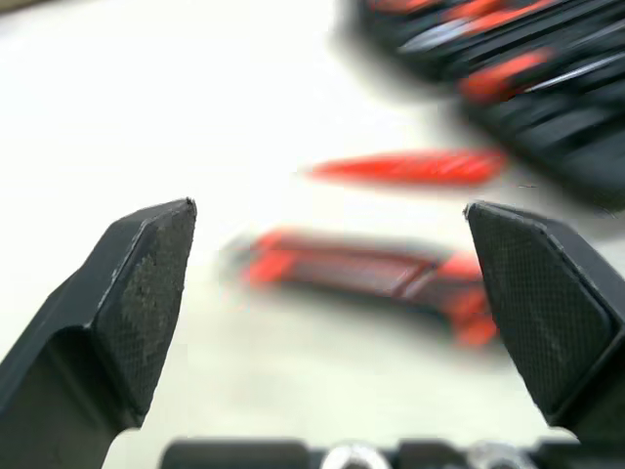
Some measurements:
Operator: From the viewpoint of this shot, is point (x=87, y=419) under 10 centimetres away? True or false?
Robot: true
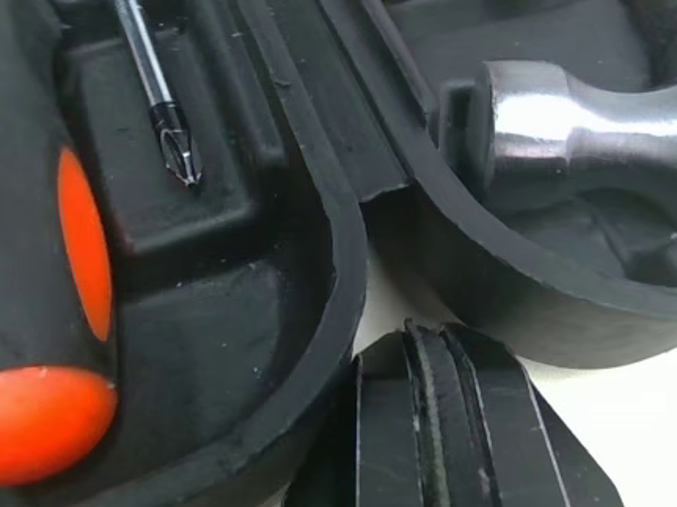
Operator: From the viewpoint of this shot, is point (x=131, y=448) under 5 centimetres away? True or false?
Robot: false
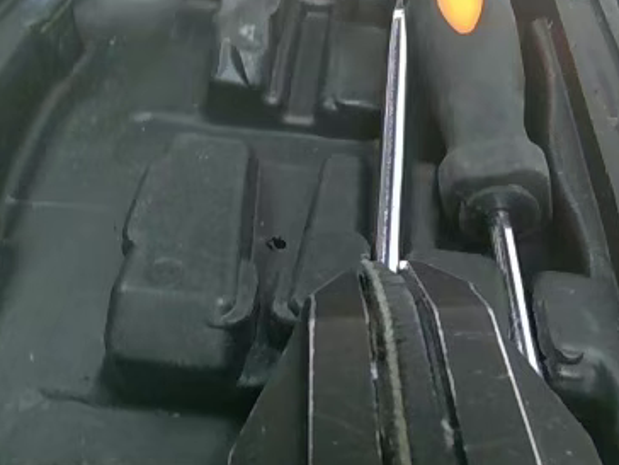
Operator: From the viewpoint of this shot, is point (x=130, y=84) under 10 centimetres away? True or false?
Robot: false
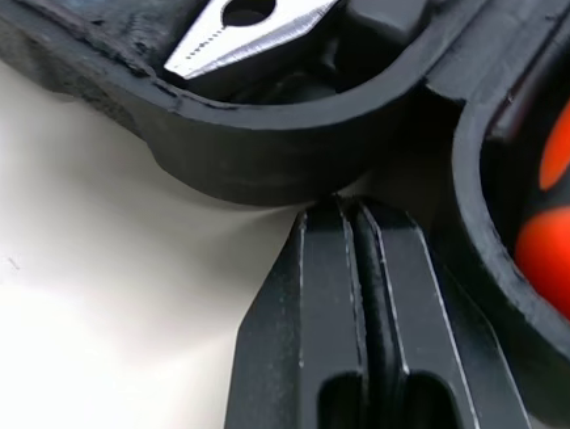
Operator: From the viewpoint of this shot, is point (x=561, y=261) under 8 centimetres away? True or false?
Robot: true
